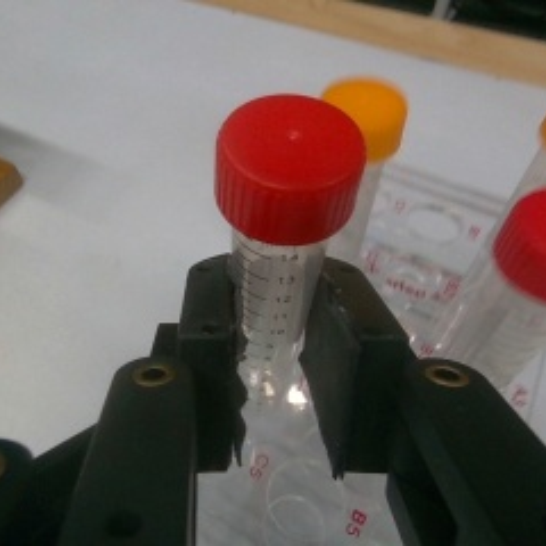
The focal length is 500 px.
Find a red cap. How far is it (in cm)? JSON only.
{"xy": [292, 155], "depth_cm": 5.4}
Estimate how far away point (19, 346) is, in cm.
21.7
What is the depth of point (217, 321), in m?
0.077
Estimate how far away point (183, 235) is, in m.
0.252
